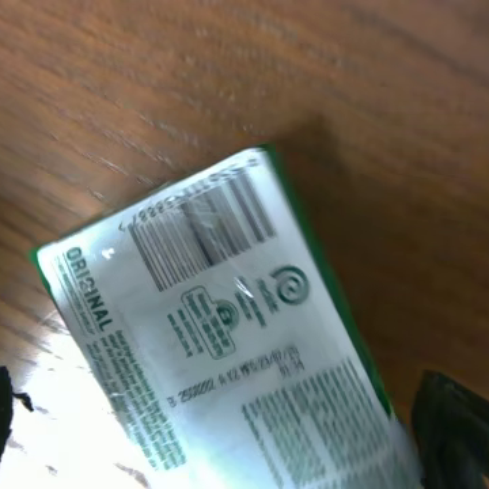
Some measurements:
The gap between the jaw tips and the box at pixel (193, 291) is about 2.9 centimetres.
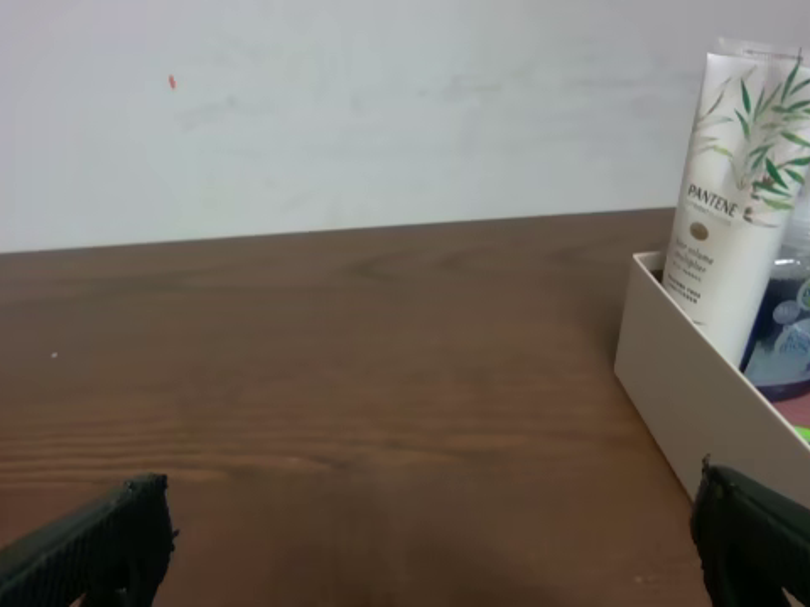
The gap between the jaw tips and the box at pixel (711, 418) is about 21.6 centimetres.
